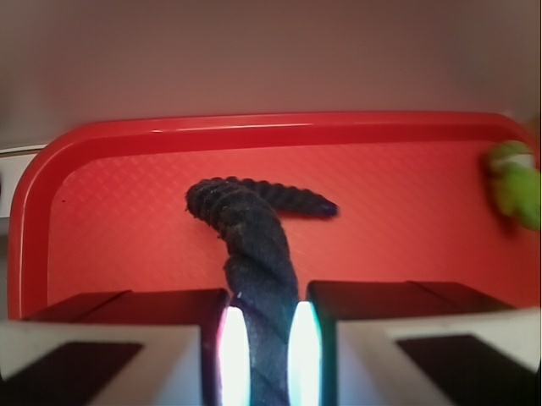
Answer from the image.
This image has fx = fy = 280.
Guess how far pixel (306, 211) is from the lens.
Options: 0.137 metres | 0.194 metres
0.194 metres
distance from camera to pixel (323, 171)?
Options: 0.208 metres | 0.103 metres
0.208 metres
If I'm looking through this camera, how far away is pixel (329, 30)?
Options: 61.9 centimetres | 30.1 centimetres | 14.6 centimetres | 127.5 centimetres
14.6 centimetres
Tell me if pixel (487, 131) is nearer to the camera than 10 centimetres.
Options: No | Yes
No
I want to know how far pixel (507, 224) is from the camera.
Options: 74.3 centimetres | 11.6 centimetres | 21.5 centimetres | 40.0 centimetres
21.5 centimetres
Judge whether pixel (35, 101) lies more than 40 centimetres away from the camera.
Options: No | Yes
No
